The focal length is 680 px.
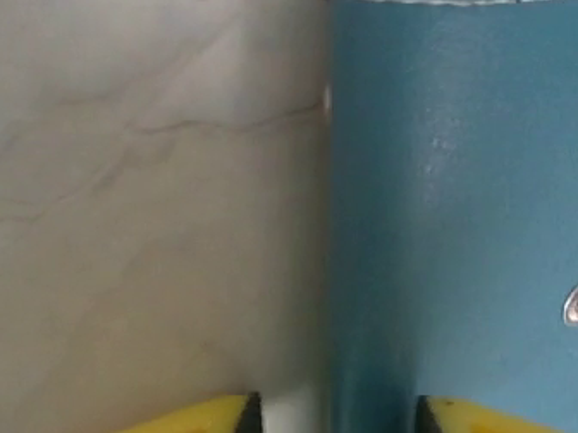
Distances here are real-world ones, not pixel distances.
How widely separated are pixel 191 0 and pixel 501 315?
64 millimetres

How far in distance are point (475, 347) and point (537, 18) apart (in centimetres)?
4.9

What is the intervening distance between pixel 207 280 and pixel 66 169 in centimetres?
2.3

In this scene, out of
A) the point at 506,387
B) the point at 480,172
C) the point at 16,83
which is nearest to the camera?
the point at 16,83

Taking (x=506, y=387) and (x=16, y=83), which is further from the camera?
(x=506, y=387)

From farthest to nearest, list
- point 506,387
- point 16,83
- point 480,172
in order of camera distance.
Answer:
point 506,387, point 480,172, point 16,83

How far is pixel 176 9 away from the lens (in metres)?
0.069

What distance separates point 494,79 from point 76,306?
5.5cm

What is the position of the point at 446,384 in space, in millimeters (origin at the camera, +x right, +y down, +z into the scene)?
(23, 25, 100)

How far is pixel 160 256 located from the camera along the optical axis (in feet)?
0.262

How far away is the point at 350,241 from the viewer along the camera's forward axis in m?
0.083

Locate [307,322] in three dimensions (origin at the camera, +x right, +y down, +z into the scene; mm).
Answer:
(3, 15, 95)

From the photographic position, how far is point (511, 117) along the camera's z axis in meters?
0.083

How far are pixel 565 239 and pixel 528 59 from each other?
0.107 feet

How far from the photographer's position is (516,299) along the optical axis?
0.329 ft

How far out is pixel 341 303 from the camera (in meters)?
0.087

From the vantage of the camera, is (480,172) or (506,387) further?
(506,387)

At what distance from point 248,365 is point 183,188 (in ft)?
0.094

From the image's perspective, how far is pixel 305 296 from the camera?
0.093 m

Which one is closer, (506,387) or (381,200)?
(381,200)

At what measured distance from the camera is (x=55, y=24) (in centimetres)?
6.4

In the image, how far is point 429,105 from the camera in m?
0.076

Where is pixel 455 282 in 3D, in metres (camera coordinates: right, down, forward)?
(0.023, 0.009, 0.092)
